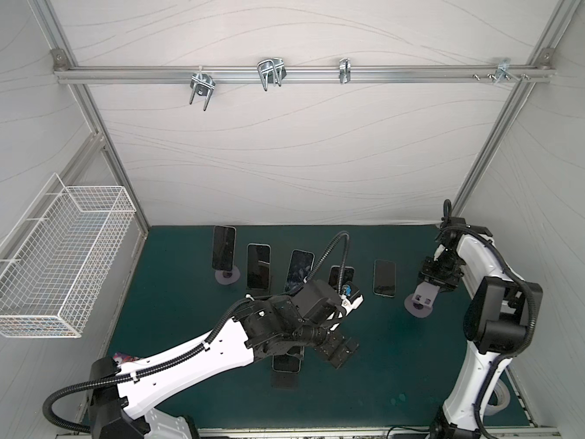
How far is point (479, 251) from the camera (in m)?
0.661
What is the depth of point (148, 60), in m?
0.818
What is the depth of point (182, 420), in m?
0.643
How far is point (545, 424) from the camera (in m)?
0.828
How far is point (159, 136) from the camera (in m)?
0.986
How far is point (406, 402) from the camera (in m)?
0.839
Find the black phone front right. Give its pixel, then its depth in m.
(385, 285), 1.065 m
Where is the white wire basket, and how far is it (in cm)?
(43, 283), 68.7 cm
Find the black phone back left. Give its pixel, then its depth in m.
(222, 259), 1.023 m
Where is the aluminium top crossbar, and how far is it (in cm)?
(67, 72), 79.1 cm
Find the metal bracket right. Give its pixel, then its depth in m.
(504, 70), 0.785 m
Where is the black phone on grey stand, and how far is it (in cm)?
(302, 258), 97.4 cm
